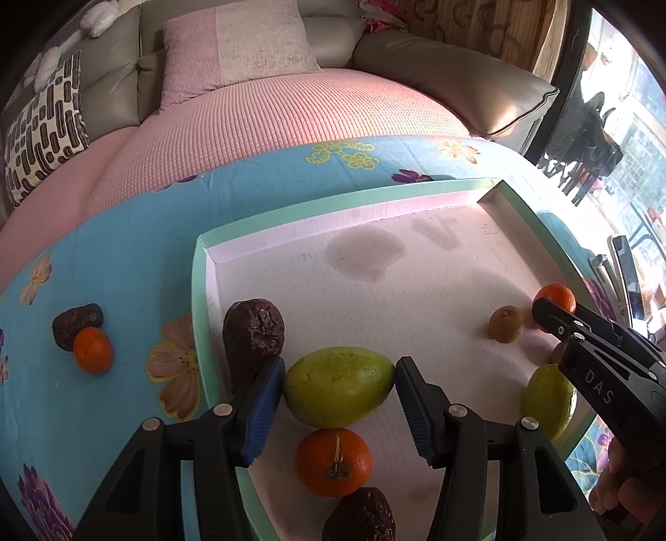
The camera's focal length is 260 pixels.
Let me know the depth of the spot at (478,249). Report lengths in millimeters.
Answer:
Approx. 197 millimeters
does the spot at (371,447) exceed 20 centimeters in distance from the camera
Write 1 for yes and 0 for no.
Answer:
0
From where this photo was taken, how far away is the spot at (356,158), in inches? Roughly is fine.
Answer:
Approx. 10 inches
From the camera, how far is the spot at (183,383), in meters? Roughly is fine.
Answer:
Approx. 0.13 meters
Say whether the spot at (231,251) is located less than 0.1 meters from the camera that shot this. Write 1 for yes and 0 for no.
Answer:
0
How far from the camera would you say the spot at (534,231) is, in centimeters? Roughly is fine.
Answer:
Approx. 20 centimeters
